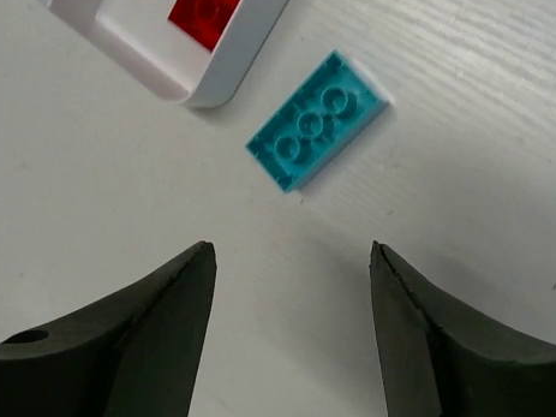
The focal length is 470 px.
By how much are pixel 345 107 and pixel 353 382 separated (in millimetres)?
147

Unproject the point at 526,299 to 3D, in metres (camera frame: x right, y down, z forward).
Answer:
(0.116, 0.043, 0.212)

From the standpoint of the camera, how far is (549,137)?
0.198 metres

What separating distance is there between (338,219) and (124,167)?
138 mm

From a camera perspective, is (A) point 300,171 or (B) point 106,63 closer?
(A) point 300,171

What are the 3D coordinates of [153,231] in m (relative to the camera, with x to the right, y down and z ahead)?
(-0.076, 0.014, 0.293)

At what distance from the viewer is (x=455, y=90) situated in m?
0.210

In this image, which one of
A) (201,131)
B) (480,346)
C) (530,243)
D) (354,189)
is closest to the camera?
(480,346)

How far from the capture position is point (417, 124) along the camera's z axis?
0.220 m

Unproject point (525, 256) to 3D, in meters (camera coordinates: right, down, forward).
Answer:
(0.114, 0.022, 0.209)

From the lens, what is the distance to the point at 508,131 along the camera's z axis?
8.03 inches

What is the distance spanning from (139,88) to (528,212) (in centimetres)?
22.1

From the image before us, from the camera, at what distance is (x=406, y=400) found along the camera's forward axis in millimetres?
96

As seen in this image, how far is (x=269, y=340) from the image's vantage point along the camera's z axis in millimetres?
271

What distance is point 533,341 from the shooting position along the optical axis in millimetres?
76

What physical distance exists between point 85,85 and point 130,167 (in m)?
0.058

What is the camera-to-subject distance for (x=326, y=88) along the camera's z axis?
21.4 cm

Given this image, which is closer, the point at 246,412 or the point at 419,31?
the point at 419,31

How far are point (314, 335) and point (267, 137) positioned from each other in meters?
0.112

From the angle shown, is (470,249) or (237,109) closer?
(470,249)

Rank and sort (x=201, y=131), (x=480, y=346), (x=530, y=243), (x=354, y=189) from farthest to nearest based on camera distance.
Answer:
(x=201, y=131)
(x=354, y=189)
(x=530, y=243)
(x=480, y=346)

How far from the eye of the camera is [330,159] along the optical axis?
233mm

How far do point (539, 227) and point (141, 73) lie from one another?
0.215 m
